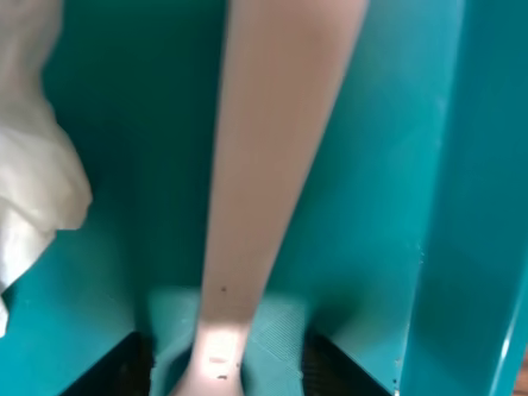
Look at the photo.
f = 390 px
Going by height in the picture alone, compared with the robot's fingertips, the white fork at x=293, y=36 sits higher.
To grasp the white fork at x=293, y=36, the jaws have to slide right.
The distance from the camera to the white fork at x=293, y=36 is 6.4 centimeters.
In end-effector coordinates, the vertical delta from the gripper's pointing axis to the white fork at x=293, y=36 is 7.1 centimeters up.
